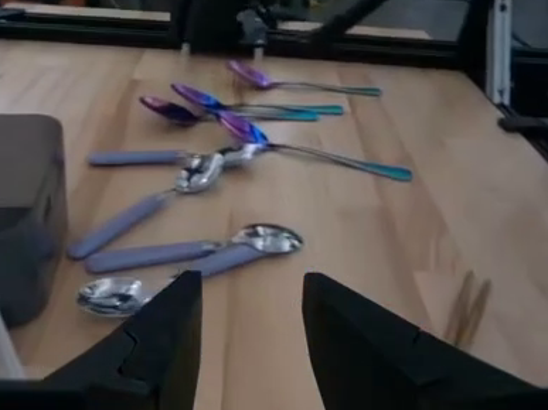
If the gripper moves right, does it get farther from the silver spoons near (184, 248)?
yes
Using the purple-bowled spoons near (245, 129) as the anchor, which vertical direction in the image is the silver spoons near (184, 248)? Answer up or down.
down
